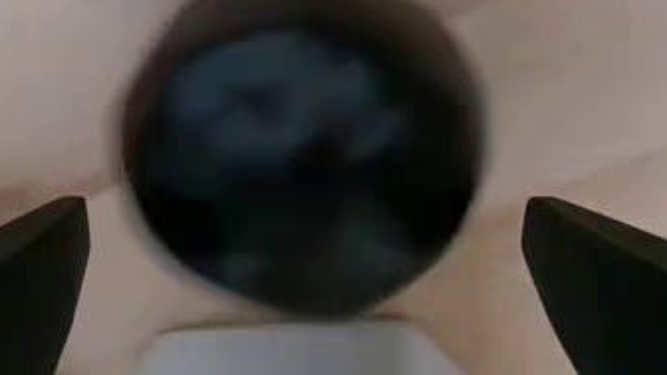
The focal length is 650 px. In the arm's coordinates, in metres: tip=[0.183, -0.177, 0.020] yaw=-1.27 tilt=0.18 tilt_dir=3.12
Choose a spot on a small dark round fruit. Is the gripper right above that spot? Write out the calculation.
Small dark round fruit: at (296, 153)
Going straight down, the gripper lands at: (312, 231)
Error right in the image ≈ -0.004 m
Error up in the image ≈ 0.025 m
Image right, in the arm's axes = (cos(yaw), sin(yaw)) = (cos(-1.27), sin(-1.27)) = (0.296, -0.955)
Image up, in the arm's axes = (-sin(yaw), cos(yaw)) = (0.955, 0.296)
Move = error right * image right + error up * image up = -0.004 * (0.296, -0.955) + 0.025 * (0.955, 0.296) = (0.023, 0.011) m
Target = tip + move = (0.183, -0.177) + (0.023, 0.011) = (0.206, -0.166) m
Length of the move = sqrt(0.023^2 + 0.011^2) = 0.025 m
Lined up (within 0.02 m)? 0.025 >= 0.02, so no
